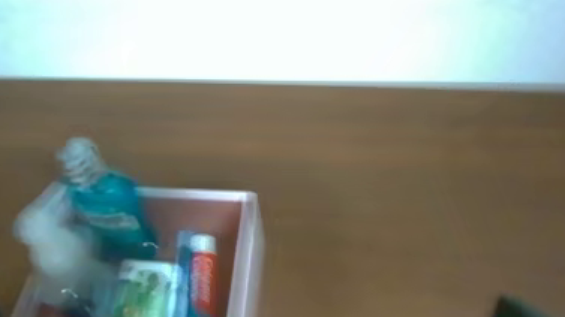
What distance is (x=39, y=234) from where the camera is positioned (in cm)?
37.9

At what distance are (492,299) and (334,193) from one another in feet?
0.637

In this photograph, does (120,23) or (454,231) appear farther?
(120,23)

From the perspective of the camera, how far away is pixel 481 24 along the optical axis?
24.31 inches

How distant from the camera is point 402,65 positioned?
0.676 m

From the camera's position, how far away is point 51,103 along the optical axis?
726 millimetres

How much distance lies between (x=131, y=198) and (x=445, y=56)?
1.461 feet

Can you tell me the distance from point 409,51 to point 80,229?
466 millimetres

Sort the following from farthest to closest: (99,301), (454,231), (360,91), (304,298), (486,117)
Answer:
(360,91) → (486,117) → (454,231) → (304,298) → (99,301)

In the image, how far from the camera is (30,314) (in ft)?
1.375

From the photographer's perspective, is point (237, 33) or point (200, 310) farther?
point (237, 33)

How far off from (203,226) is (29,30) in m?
0.429

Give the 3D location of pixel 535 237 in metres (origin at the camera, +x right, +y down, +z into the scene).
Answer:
(0.263, 0.082, 0.540)

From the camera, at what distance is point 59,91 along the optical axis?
744 mm

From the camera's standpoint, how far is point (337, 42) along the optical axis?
65.8cm

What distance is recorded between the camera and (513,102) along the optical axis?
670 millimetres

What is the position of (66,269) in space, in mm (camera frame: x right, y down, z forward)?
(-190, 98, 410)

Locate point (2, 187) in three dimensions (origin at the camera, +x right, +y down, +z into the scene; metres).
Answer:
(-0.380, 0.040, 0.620)

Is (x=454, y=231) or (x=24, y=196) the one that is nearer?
(x=454, y=231)

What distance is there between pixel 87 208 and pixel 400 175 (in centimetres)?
36.1

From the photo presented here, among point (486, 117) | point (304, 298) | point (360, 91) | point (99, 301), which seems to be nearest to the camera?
point (99, 301)

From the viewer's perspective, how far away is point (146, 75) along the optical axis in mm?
738

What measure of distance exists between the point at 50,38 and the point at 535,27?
2.164 feet
